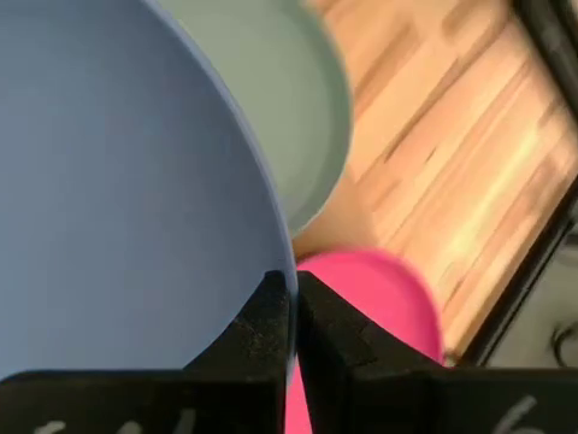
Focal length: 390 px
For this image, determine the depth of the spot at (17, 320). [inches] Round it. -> I'd estimate 6 inches.
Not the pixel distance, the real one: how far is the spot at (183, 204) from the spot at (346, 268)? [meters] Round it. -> roughly 0.20 meters
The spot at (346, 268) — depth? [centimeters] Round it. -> Looks like 30 centimeters.
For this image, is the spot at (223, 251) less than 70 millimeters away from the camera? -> no
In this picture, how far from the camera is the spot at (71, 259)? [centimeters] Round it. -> Maybe 13 centimeters.
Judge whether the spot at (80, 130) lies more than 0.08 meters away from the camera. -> yes
